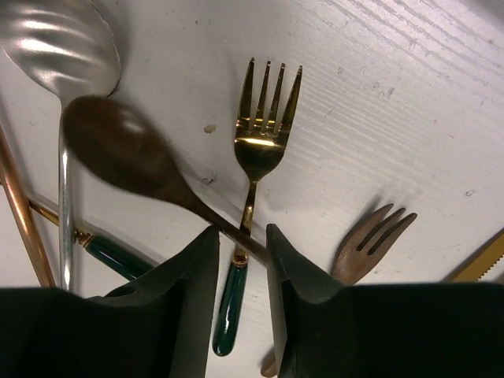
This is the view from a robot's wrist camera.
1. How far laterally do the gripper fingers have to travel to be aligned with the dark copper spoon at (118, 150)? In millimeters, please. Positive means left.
+54
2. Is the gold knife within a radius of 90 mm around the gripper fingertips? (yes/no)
No.
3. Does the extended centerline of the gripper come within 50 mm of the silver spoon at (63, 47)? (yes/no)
No.
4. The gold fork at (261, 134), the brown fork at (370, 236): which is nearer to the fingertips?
gold fork
